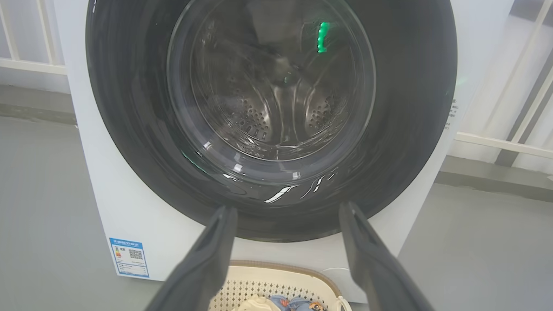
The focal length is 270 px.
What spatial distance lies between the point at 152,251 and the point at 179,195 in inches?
7.50

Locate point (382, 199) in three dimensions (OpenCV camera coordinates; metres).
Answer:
(0.164, 0.068, 0.392)

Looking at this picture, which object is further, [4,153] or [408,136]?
[4,153]

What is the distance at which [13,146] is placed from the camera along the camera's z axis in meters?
1.08

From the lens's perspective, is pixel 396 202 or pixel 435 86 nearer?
pixel 435 86

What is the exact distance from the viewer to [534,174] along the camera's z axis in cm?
138.2

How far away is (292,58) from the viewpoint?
0.41 m

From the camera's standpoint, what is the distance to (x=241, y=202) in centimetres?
43.9

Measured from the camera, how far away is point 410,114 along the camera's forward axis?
35.0 cm

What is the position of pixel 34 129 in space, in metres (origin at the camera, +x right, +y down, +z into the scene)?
(-1.089, -0.118, 1.249)

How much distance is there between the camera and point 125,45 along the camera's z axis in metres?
0.36

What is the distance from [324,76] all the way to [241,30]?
13.4 cm

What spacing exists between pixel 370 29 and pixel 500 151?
165.4cm

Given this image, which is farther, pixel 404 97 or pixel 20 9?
pixel 20 9

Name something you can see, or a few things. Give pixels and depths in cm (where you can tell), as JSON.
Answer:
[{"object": "white railing", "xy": [544, 153], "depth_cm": 130.0}, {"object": "clear glass window", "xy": [274, 83]}]

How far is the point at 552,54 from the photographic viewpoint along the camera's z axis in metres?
1.15

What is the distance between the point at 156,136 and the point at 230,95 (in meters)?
0.13

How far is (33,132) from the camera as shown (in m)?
1.22
